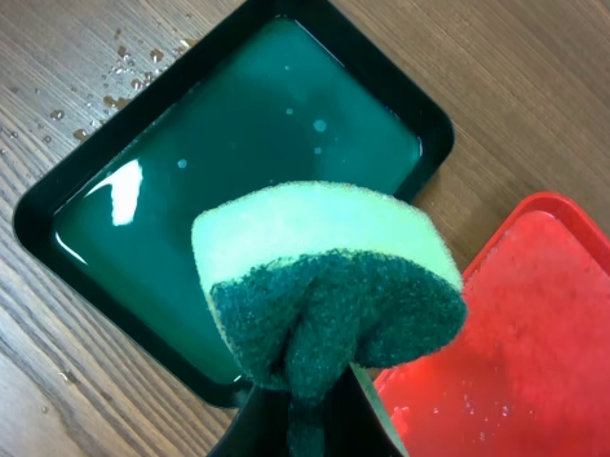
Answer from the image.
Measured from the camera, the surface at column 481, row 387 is 33.8 centimetres away.
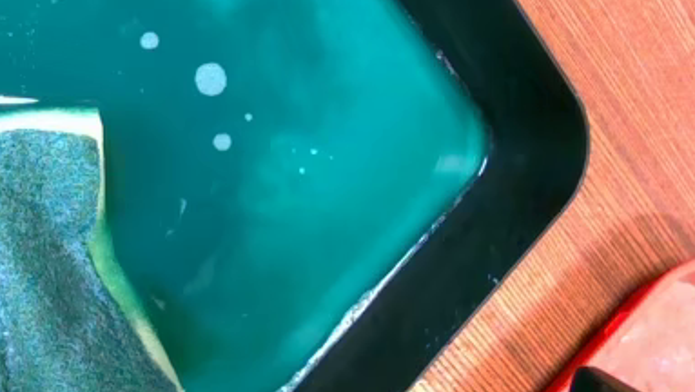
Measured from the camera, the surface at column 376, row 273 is 21.2 centimetres away.
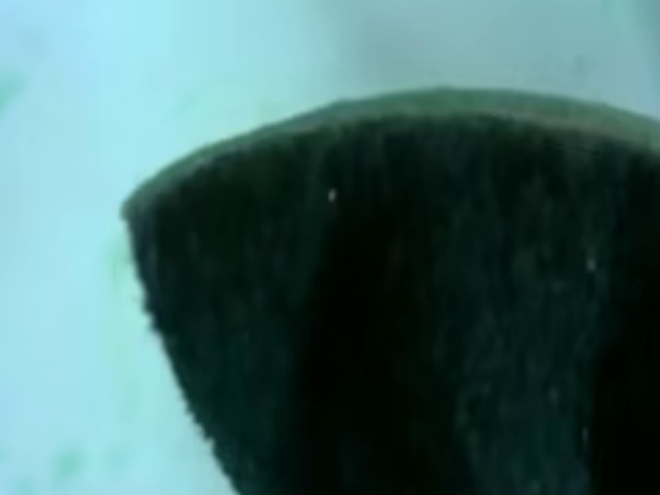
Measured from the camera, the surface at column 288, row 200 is 7.4 centimetres away.
